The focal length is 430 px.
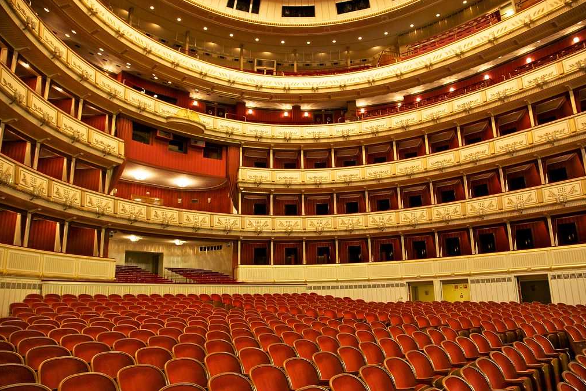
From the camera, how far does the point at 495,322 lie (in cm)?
681

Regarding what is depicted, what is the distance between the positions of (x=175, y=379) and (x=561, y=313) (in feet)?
24.6

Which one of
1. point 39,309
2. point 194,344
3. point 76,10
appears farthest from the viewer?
point 76,10

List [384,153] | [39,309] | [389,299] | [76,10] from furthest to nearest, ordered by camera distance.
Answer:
1. [384,153]
2. [389,299]
3. [76,10]
4. [39,309]

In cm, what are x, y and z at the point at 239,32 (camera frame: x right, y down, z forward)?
(-245, -748, 1957)

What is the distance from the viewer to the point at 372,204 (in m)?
18.3

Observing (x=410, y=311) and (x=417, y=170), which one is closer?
(x=410, y=311)

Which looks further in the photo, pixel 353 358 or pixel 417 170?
pixel 417 170

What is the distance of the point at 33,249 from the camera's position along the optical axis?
964 centimetres

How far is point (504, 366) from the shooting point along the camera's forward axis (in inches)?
158

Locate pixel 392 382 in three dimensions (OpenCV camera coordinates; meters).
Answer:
(0.78, 1.47, 3.34)

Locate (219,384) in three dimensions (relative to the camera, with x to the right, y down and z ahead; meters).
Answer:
(-0.49, 1.26, 2.83)

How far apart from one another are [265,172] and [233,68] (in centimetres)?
491

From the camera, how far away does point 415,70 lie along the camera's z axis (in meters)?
17.2

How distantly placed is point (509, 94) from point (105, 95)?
44.2 feet

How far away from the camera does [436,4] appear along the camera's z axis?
59.7ft

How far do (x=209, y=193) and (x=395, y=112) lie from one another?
867 centimetres

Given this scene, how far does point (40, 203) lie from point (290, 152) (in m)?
10.9

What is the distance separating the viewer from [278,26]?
19.4 m

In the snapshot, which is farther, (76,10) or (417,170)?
(417,170)

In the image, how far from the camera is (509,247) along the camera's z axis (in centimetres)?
1440

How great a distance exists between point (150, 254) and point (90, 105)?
21.6 feet

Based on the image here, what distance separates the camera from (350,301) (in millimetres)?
11668
